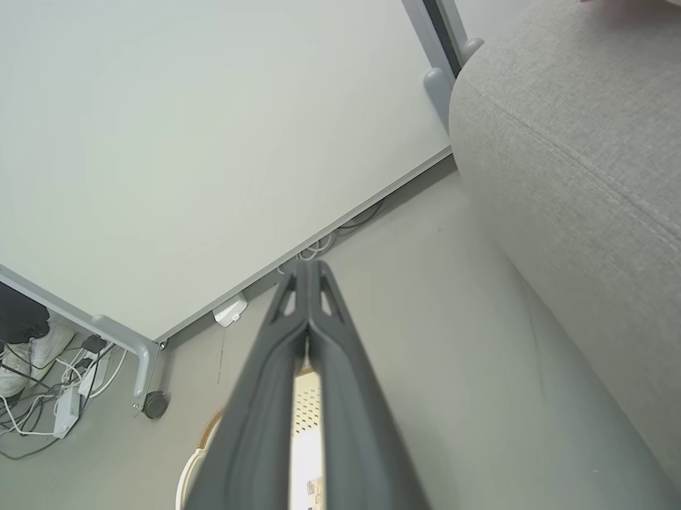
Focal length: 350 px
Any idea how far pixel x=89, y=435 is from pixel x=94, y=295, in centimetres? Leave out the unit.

49.8

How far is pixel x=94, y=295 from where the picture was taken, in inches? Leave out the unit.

30.8

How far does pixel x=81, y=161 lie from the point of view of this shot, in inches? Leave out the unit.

23.2

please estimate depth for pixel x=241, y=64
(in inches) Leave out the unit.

21.9

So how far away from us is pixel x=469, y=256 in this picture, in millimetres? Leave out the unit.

651

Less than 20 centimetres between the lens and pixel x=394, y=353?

no

